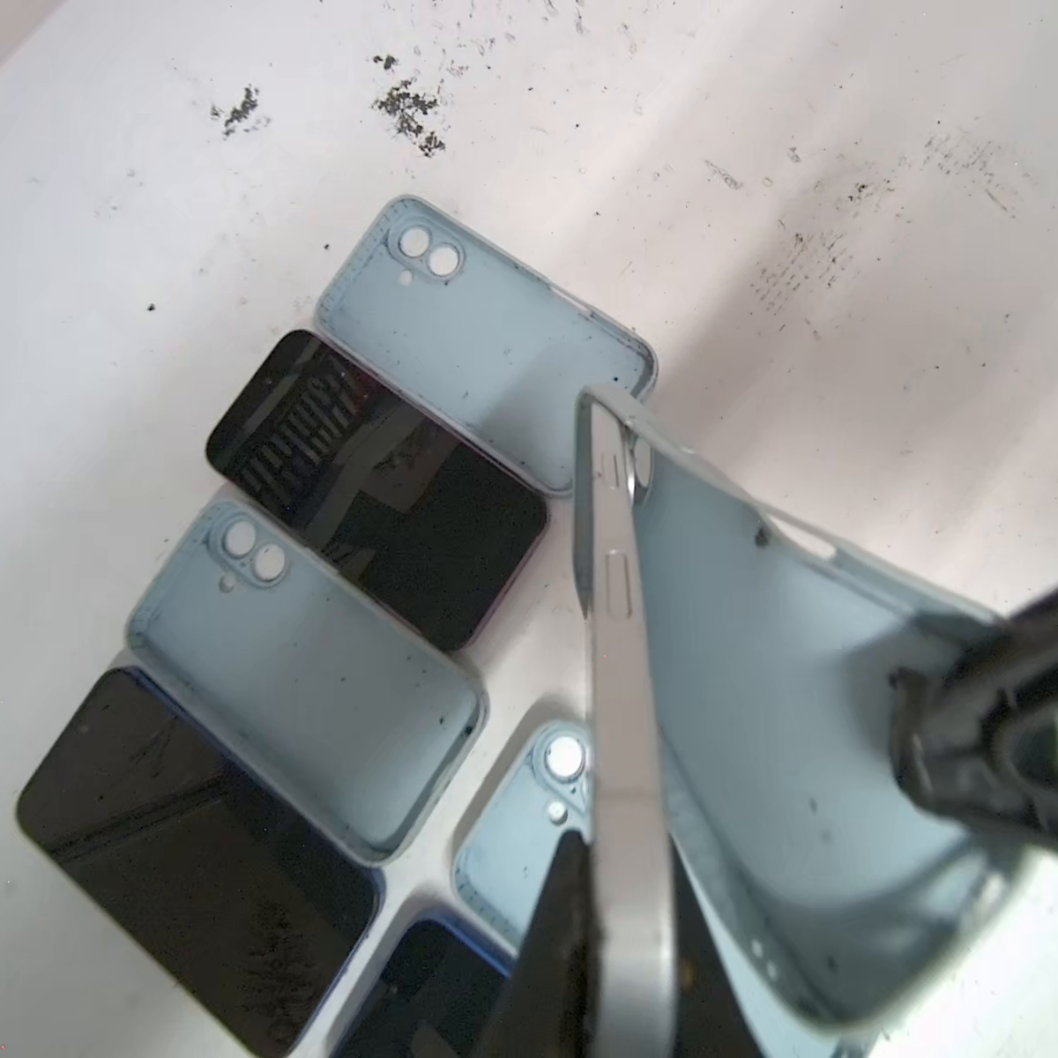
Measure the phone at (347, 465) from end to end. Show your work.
Physical size ≈ 14.7 cm
Endpoints: (244, 387), (506, 584)
Size in pixels = √((506 − 244)² + (584 − 387)²) = 328 px
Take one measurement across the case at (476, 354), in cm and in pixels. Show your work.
Physical size ≈ 7.7 cm
Endpoints: (435, 415), (534, 271)
Size in pixels = √((534 − 435)² + (415 − 271)²) = 175 px
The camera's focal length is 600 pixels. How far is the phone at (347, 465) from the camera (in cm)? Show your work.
Distance from the camera = focal length × physical size ÷ size in pixels = 600 × 14.7 ÷ 328 = 26.9 cm
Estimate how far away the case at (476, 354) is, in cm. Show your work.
Distance from the camera = focal length × physical size ÷ size in pixels = 600 × 7.7 ÷ 175 = 26.4 cm
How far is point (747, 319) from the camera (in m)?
0.263
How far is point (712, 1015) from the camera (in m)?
0.061
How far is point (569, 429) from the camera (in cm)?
25.9
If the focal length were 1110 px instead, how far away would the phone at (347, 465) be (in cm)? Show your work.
Distance from the camera = focal length × physical size ÷ size in pixels = 1110 × 14.7 ÷ 328 = 49.7 cm
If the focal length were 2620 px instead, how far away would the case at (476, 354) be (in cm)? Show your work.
Distance from the camera = focal length × physical size ÷ size in pixels = 2620 × 7.7 ÷ 175 = 115.3 cm
